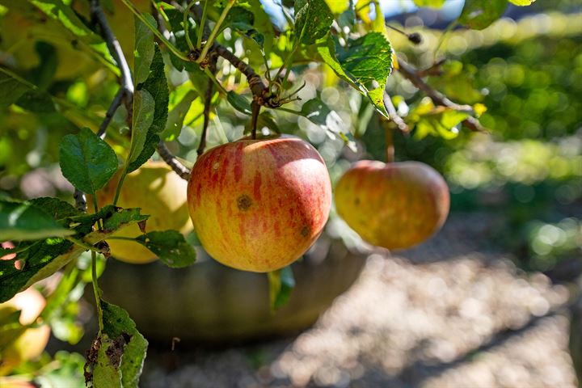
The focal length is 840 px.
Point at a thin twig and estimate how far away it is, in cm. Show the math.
Location: (207, 111)
Endpoints: (200, 154), (214, 59)
Size in pixels = sqrt((214 - 200)**2 + (154 - 59)**2) = 96 px
Physical size ~ 5.4 cm
Depth = focal length * physical size / size in pixels = 840 * 5.4 / 96 = 47.2 cm
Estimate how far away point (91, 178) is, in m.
0.397
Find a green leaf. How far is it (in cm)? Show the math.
Location: (159, 110)
Endpoints: (137, 168), (158, 47)
Size in pixels = sqrt((158 - 137)**2 + (168 - 47)**2) = 123 px
Physical size ~ 5.9 cm
Depth = focal length * physical size / size in pixels = 840 * 5.9 / 123 = 40.3 cm
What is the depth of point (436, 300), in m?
1.695
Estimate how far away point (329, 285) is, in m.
1.399
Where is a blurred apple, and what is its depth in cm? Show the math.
Location: (393, 202)
Endpoints: (335, 196), (448, 208)
Size in pixels = sqrt((448 - 335)**2 + (208 - 196)**2) = 114 px
Physical size ~ 8.6 cm
Depth = focal length * physical size / size in pixels = 840 * 8.6 / 114 = 63.4 cm
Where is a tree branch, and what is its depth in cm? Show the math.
Location: (439, 96)
Endpoints: (398, 65), (485, 131)
Size in pixels = sqrt((485 - 398)**2 + (131 - 65)**2) = 109 px
Physical size ~ 7.3 cm
Depth = focal length * physical size / size in pixels = 840 * 7.3 / 109 = 56.3 cm
